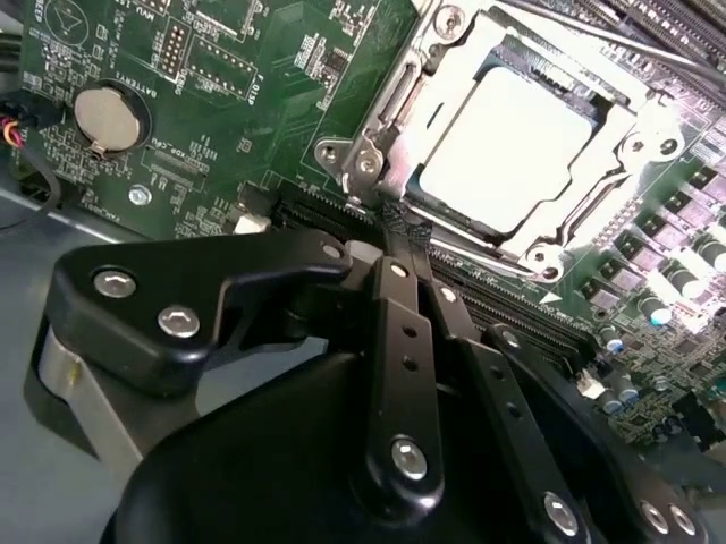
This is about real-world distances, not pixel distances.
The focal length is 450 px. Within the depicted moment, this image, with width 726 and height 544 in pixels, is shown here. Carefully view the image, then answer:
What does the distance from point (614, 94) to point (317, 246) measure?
101 millimetres

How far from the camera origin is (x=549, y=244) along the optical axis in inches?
6.19

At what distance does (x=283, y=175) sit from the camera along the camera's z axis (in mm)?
153

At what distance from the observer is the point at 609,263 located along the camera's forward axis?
0.545 ft

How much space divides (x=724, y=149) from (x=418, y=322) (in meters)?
0.12

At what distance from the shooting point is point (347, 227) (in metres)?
0.16

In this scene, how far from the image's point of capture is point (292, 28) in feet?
0.42

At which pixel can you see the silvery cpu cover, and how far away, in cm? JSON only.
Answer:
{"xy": [631, 126], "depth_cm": 13.4}

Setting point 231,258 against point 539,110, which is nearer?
point 231,258

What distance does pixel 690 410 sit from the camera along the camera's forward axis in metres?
0.20

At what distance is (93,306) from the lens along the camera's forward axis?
67mm

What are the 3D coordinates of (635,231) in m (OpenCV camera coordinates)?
(0.098, -0.014, 0.159)

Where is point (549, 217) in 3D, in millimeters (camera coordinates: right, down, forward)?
(63, -18, 151)

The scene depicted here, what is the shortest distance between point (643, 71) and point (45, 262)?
0.19 metres

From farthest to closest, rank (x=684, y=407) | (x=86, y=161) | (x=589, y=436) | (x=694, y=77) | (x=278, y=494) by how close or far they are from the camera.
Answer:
(x=684, y=407)
(x=86, y=161)
(x=694, y=77)
(x=589, y=436)
(x=278, y=494)

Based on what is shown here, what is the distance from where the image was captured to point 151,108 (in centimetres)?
14.3

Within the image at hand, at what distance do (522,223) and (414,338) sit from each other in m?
0.08

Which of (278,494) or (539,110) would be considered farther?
(539,110)

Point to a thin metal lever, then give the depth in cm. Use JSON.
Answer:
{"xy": [457, 249], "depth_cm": 16.4}
